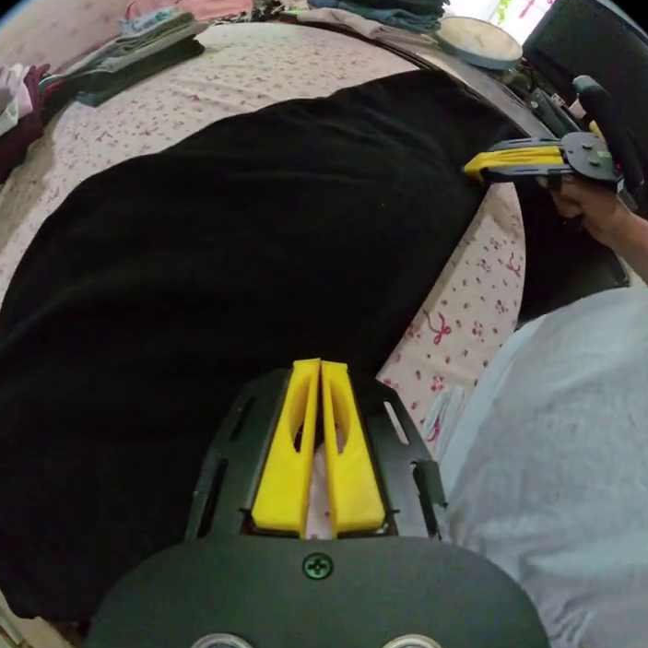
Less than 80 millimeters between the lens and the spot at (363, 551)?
Yes.
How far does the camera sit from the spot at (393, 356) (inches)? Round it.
Around 9 inches.
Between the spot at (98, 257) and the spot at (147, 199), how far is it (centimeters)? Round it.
Around 7 centimeters.
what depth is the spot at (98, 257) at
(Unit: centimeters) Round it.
Around 19 centimeters.
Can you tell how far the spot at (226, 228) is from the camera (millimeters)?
Around 214 millimeters.
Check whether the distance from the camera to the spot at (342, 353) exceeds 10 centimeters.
Yes.
